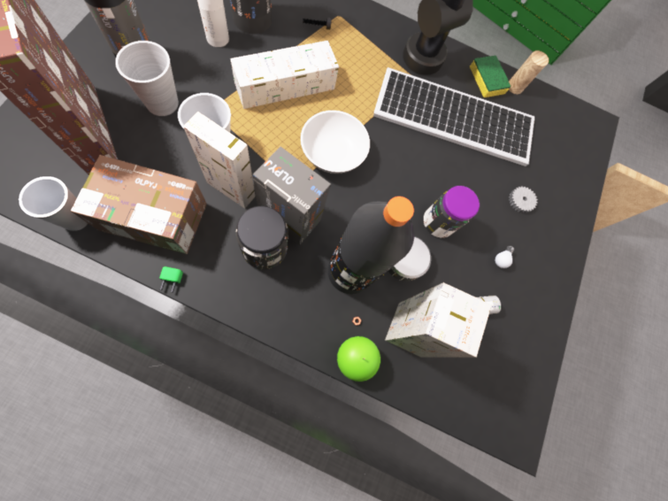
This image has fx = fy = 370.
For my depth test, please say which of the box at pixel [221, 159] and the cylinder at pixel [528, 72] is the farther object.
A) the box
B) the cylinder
B
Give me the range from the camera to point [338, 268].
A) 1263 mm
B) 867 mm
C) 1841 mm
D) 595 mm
D
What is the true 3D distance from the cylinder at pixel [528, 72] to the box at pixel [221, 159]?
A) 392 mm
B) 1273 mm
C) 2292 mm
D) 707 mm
D
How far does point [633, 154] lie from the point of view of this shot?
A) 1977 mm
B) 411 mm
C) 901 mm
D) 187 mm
A
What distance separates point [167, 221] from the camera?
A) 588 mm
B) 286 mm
A
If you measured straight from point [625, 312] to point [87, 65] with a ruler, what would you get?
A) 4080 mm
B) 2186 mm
B
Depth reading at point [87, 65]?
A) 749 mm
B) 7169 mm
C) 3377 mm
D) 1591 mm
A
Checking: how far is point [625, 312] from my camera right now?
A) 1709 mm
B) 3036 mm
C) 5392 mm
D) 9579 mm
A
